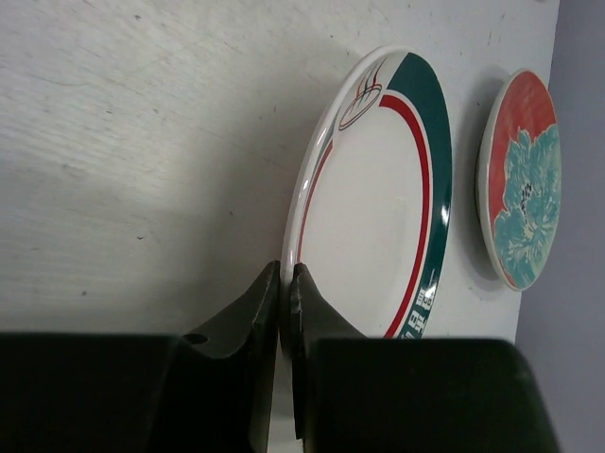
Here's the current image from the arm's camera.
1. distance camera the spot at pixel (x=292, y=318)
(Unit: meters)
The depth is 0.092 meters.
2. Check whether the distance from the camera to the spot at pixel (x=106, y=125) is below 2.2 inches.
No.
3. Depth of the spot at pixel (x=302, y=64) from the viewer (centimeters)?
Maybe 19.9 centimeters.
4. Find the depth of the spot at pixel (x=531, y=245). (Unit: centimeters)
41.4 centimeters.
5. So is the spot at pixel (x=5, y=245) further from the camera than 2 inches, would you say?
Yes.
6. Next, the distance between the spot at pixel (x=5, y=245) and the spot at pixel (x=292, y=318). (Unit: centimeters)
Approximately 9.9 centimeters.
